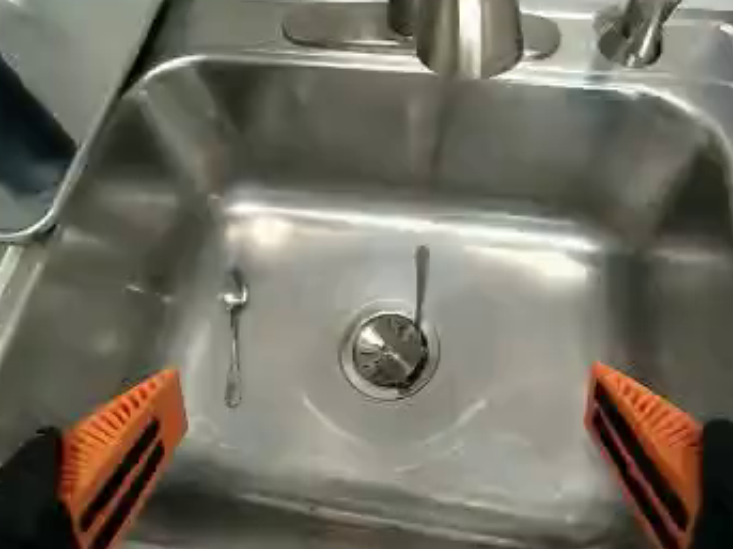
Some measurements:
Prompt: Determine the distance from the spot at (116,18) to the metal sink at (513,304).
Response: 517 millimeters

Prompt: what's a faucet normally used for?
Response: it's used to run water for washing things or filling containers.

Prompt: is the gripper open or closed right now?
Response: it's wide open

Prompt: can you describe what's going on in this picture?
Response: a gripper with two orange fingers is held over a shiny metal sink. a small spoon lies on the left side of the basin, and another utensil has one end in the drain with its handle sticking out. part of a faucet shows at the top, and there's something dark in the upper left corner.

